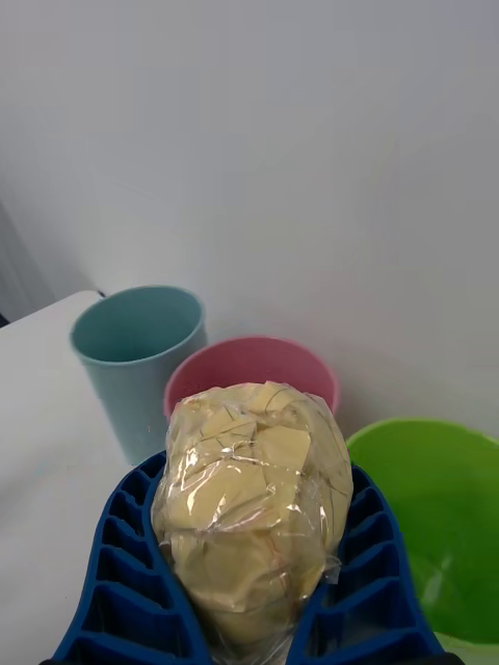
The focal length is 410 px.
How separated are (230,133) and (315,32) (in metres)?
0.139

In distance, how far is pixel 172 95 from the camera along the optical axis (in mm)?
479

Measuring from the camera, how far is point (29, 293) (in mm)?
1410

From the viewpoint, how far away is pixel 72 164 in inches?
29.22

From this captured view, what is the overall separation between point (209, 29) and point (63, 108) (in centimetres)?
39.3

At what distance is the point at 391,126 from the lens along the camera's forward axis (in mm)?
323

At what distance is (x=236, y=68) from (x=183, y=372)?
1.010 feet

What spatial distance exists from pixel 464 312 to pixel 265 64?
289 mm

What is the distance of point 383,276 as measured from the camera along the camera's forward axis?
0.395 m

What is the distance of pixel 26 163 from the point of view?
0.896m

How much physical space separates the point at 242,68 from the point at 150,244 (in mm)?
344

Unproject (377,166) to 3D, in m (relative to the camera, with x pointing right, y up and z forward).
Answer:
(0.113, 0.144, 0.347)

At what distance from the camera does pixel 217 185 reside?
497mm

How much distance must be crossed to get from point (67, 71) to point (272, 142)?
0.422 meters

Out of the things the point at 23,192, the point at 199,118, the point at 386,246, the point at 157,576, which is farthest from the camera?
the point at 23,192

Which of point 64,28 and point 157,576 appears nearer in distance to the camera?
point 157,576

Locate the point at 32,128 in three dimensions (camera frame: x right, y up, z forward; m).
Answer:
(-0.416, 0.407, 0.791)

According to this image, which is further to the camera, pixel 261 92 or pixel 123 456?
pixel 123 456

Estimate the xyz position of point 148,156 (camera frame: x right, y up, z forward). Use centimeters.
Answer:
(-13.6, 25.2, 57.1)

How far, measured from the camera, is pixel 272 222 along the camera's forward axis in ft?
1.521

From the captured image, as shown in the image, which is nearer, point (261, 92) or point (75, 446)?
point (261, 92)

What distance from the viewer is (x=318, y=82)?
34.7 centimetres

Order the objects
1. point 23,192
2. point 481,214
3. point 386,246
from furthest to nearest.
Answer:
point 23,192 > point 386,246 > point 481,214
